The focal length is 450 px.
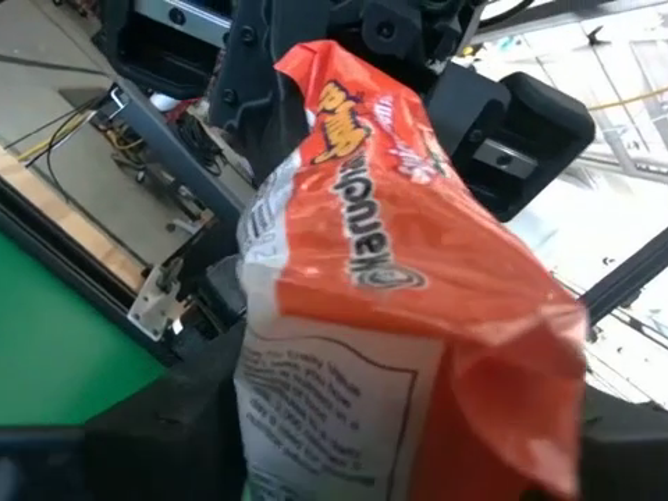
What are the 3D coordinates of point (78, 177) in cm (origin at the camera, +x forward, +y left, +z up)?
(273.1, 159.9, 45.8)

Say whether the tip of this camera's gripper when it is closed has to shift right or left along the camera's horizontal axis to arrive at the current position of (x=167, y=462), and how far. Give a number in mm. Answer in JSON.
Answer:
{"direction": "left", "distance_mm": 24}

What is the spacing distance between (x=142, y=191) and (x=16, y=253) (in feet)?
10.360

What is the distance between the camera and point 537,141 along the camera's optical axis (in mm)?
188

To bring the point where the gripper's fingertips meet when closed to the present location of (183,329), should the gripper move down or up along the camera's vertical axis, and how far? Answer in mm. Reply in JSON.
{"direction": "down", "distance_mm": 84}

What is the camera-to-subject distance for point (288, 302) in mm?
61

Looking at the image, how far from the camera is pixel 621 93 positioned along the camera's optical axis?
3.273m

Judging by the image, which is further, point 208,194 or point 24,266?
point 208,194

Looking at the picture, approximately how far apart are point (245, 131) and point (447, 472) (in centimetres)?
13.4

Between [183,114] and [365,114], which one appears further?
[183,114]

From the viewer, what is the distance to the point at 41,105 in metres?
3.100

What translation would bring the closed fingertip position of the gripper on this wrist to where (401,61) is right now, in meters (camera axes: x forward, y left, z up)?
(0.060, -0.020, 0.090)

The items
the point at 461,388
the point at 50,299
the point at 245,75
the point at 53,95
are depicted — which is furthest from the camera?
the point at 53,95

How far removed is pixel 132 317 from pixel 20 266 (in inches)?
5.38

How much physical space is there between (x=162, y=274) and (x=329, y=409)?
67.8 centimetres

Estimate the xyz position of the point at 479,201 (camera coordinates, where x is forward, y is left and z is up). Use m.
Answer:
(0.209, -0.066, 0.023)

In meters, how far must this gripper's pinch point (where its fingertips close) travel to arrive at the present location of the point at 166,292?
0.605

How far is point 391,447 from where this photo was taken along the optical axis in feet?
0.200

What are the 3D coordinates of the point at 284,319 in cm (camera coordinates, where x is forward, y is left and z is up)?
(6.1, 0.7, -0.9)

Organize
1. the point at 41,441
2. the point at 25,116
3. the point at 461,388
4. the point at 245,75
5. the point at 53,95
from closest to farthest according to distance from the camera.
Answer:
the point at 41,441 → the point at 461,388 → the point at 245,75 → the point at 25,116 → the point at 53,95

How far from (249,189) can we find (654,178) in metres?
3.570

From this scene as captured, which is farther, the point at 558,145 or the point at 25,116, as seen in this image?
the point at 25,116

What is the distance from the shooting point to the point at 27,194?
1.812 feet

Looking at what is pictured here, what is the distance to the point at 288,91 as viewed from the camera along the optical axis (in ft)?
0.421

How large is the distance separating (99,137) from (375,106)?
12.875 feet

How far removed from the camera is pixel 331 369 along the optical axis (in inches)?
2.38

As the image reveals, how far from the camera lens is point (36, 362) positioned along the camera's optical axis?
0.394m
